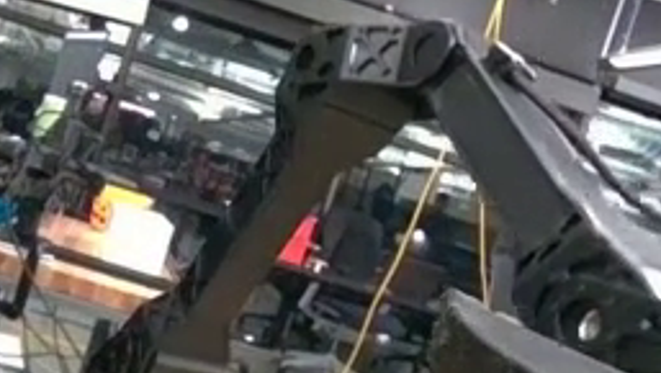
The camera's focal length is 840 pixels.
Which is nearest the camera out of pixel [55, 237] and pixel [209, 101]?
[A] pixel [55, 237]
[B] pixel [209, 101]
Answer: A
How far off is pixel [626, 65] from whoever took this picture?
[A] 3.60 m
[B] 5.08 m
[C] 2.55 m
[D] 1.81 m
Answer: B
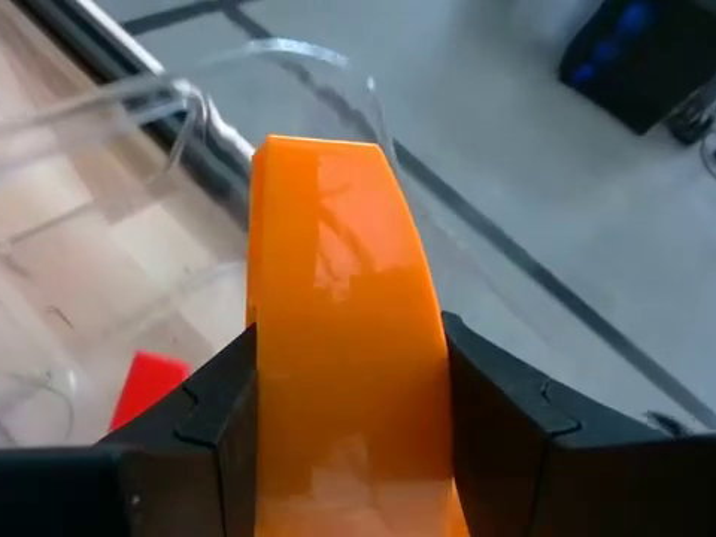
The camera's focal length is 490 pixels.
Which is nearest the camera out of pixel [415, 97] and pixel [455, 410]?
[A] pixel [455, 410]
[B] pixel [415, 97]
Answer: A
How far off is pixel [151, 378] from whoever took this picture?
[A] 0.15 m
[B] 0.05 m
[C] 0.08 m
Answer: A
